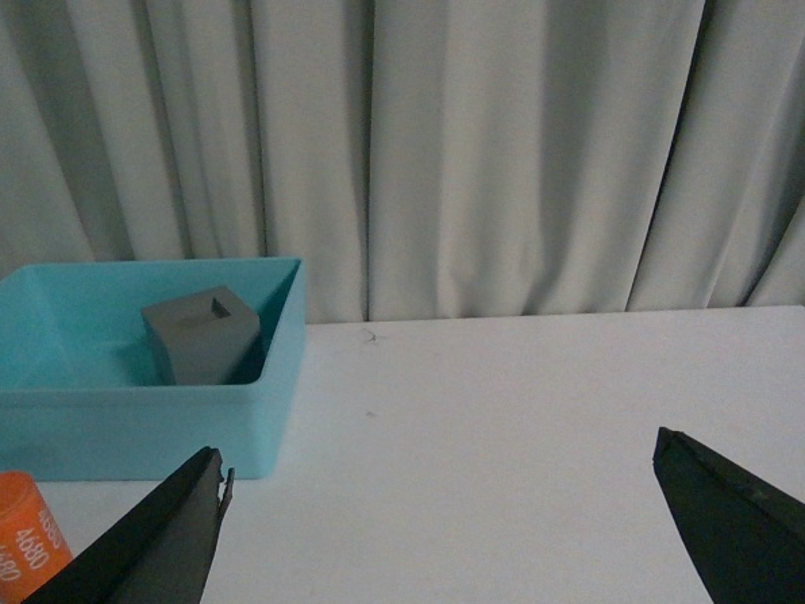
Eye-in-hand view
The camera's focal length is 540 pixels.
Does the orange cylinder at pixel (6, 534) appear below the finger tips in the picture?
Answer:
Yes.
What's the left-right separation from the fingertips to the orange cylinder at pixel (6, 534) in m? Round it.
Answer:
Should be 0.23 meters to the left.
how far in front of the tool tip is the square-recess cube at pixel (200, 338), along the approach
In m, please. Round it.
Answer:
Approx. 0.33 meters.
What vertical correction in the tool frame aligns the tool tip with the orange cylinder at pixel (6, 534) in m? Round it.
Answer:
Should be 0.20 meters down.
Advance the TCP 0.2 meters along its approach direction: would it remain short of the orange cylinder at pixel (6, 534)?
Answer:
No
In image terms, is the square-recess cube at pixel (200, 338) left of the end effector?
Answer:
Yes
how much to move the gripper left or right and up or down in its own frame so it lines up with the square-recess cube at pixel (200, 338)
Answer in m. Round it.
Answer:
Shift 0.16 meters to the left and 0.18 meters down.
